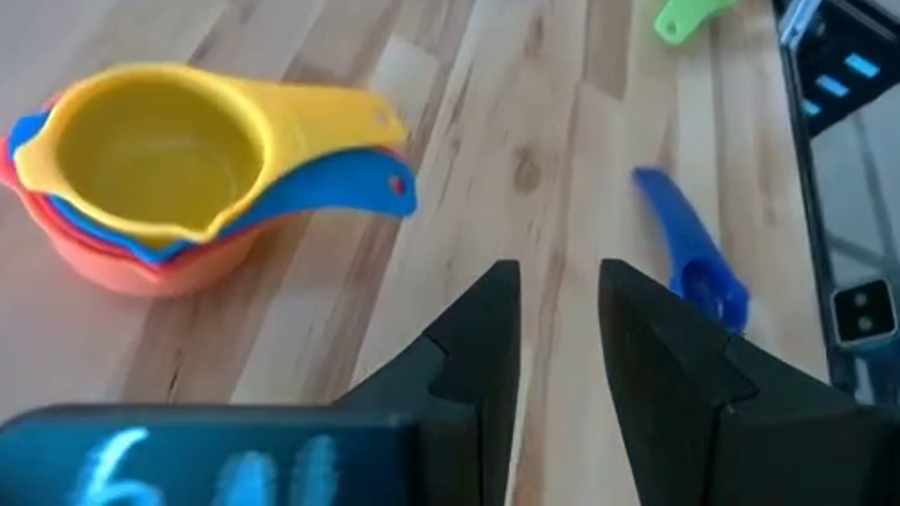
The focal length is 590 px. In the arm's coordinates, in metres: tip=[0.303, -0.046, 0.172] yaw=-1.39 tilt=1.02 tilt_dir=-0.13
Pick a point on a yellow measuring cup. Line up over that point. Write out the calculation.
Yellow measuring cup: at (168, 139)
Going straight down, the gripper lands at: (346, 451)
Gap right in the image: about -0.099 m
Gap up in the image: about 0.107 m
Image right, in the arm's axes = (cos(yaw), sin(yaw)) = (cos(-1.39), sin(-1.39)) = (0.180, -0.984)
Image up, in the arm's axes = (-sin(yaw), cos(yaw)) = (0.984, 0.180)
Move = gap right * image right + gap up * image up = -0.099 * (0.180, -0.984) + 0.107 * (0.984, 0.180) = (0.087, 0.117) m
New position = tip + move = (0.303, -0.046) + (0.087, 0.117) = (0.390, 0.071) m
Length of the move = sqrt(0.087^2 + 0.117^2) = 0.146 m
Lined up already (within 0.02 m)? 0.146 >= 0.02, so no
